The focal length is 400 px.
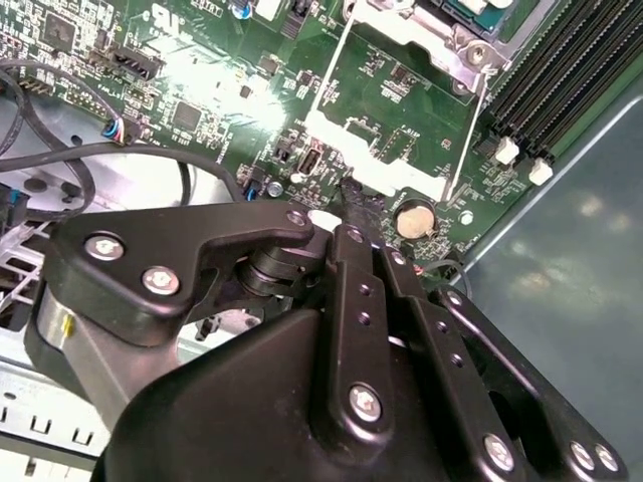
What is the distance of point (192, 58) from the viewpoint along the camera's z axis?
0.553 feet

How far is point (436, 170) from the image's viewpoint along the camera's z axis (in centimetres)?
19.5

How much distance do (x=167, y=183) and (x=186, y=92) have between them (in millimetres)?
58

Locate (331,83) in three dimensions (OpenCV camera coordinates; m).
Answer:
(0.005, -0.068, 0.173)

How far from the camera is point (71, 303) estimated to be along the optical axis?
6.8 centimetres

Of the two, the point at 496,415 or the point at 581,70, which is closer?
the point at 496,415

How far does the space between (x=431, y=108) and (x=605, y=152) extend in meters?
0.08

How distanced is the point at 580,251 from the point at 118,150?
204 millimetres

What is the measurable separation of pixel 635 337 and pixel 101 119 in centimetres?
23.1

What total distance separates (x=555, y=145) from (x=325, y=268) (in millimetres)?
143

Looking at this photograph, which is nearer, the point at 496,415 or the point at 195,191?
the point at 496,415

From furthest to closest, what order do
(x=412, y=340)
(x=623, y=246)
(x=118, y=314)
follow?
(x=623, y=246) → (x=412, y=340) → (x=118, y=314)

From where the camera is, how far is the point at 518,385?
9.6 cm

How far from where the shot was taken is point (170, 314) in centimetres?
6.8

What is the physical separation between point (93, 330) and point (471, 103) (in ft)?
0.56

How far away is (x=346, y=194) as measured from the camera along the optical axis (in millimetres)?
159

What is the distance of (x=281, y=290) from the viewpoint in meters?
0.11

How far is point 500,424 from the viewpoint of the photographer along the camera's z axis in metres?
0.07

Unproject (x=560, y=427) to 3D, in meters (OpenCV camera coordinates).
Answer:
(0.051, 0.040, 0.084)

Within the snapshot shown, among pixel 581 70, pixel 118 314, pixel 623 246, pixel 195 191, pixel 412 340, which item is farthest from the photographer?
pixel 195 191

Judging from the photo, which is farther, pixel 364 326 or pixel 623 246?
pixel 623 246

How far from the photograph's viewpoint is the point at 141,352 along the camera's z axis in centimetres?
6.9

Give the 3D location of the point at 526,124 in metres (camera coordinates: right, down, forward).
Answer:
(0.093, -0.052, 0.178)
